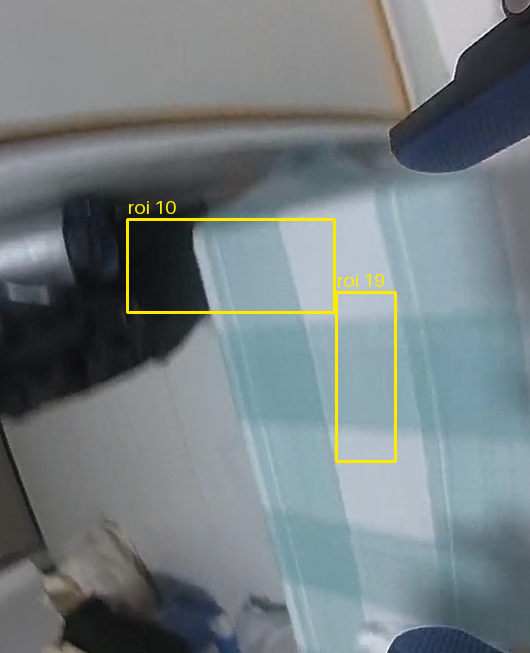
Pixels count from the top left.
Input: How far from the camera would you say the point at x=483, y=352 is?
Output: Approx. 11.4 inches.
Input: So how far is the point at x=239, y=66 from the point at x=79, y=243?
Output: Approx. 7.2 inches.
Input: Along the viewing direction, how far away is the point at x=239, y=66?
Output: Approx. 16.5 inches.
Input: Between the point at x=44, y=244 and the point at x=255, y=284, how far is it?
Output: Approx. 6.3 inches.
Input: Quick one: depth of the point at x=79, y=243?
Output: Approx. 16.7 inches.
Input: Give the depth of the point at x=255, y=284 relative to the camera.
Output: Approx. 15.3 inches.
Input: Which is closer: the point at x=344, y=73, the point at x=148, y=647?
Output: The point at x=344, y=73.
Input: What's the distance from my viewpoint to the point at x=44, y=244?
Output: Approx. 16.0 inches.
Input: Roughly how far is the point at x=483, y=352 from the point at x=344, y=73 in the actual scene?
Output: Approx. 13.4 inches.
